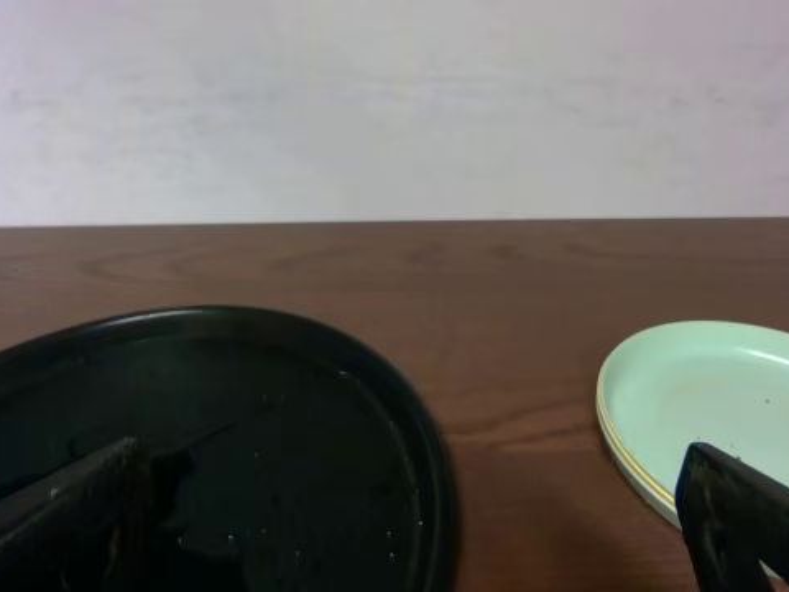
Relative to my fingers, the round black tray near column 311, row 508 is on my left.
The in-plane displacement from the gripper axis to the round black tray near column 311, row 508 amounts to 5.3 cm left and 15.5 cm down.
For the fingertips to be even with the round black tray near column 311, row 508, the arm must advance 14.2 cm.
